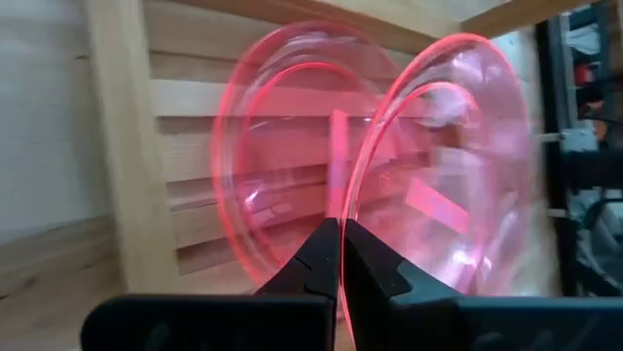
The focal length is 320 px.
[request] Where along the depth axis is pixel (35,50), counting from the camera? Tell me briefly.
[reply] 4.2 inches from the camera.
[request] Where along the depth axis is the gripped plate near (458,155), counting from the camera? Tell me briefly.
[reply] 9.0 inches from the camera.
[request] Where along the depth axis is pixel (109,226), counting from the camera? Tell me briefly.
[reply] 4.6 inches from the camera.
